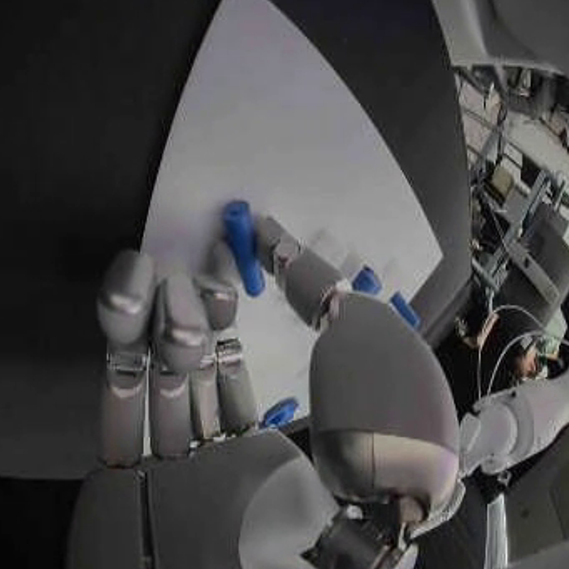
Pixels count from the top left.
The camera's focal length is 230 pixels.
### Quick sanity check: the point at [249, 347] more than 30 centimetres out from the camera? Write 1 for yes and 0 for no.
0

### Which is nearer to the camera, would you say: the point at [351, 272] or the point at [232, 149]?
The point at [232, 149]

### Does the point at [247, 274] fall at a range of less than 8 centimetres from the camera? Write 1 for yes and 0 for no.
0

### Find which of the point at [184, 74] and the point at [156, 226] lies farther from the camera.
The point at [156, 226]

